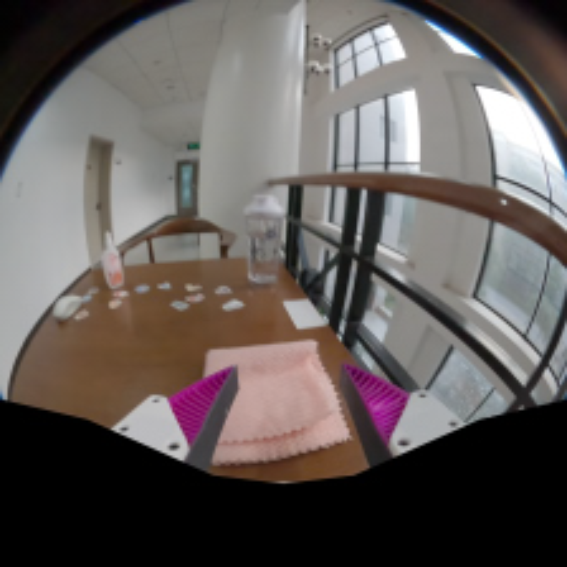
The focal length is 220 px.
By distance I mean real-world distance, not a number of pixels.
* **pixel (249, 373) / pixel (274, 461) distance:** 5.2 inches
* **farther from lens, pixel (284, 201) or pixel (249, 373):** Pixel (284, 201)
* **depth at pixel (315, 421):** 8.1 inches
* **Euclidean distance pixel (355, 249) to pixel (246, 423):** 20.8 inches
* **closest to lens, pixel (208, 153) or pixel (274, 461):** Pixel (274, 461)
